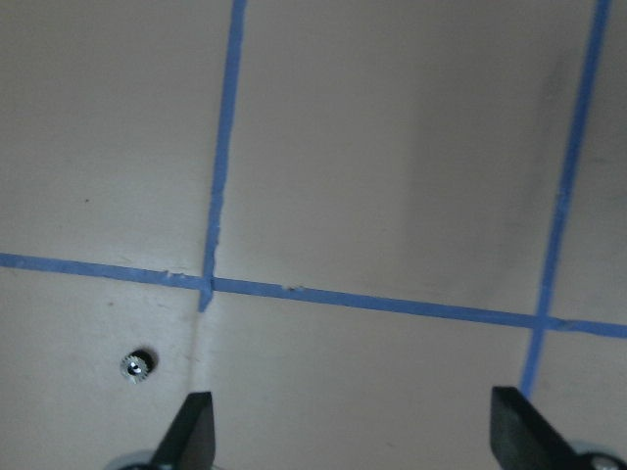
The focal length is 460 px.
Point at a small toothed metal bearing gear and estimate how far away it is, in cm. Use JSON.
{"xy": [138, 364], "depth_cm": 34.4}
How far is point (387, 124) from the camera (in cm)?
31.9
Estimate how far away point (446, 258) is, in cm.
33.0
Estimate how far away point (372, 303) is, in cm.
33.5
